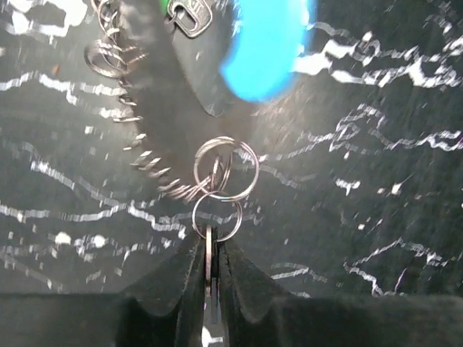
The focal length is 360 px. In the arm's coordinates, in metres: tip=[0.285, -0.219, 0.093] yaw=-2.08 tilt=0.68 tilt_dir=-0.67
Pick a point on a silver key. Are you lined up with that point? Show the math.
Silver key: at (188, 7)
Spot straight below the gripper: (196, 197)
Error right in the image: about -0.004 m
Error up in the image: about 0.110 m
Image right, in the arm's axes = (cos(yaw), sin(yaw)) = (cos(-2.08), sin(-2.08)) = (-0.487, -0.873)
Image up, in the arm's axes = (-sin(yaw), cos(yaw)) = (0.873, -0.487)
Move = error right * image right + error up * image up = -0.004 * (-0.487, -0.873) + 0.110 * (0.873, -0.487) = (0.098, -0.050) m
Target = tip + move = (0.285, -0.219) + (0.098, -0.050) = (0.383, -0.269) m
Distance to move = sqrt(0.098^2 + (-0.050)^2) = 0.110 m
Lined up (within 0.02 m)? 0.110 >= 0.02, so no
